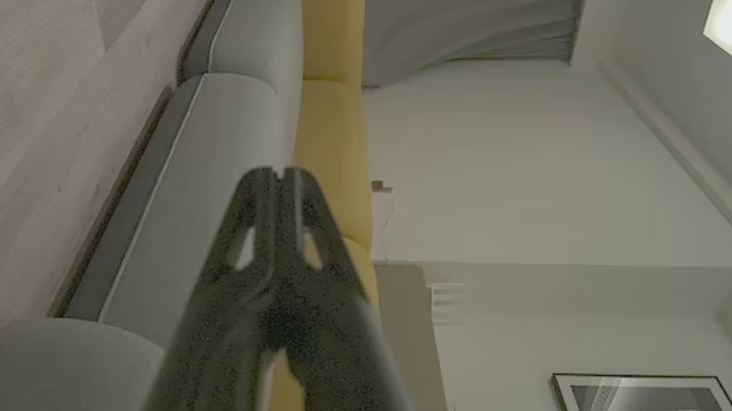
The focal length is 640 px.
[request] More than 0.7m between the camera and the surface at column 226, row 149? Return JSON.
[reply] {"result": true}
[request] How much distance separates the camera from the surface at column 572, row 312? I need it in meters. Return JSON.
[reply] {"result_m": 2.92}
[request] I want the one farther from the camera, the surface at column 481, row 172 or the surface at column 211, row 144. Return JSON.
[reply] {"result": "surface at column 481, row 172"}
[request] The surface at column 175, row 193 further away than the surface at column 710, row 193? Return JSON.
[reply] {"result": false}
[request] Not the pixel distance, the real one: how far is the surface at column 710, row 193 from the surface at column 175, row 193? I need it in meters. Return JSON.
[reply] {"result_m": 2.77}
[request] Camera-to-surface at column 689, row 233 range? I need it in meters. Return JSON.
[reply] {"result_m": 2.97}
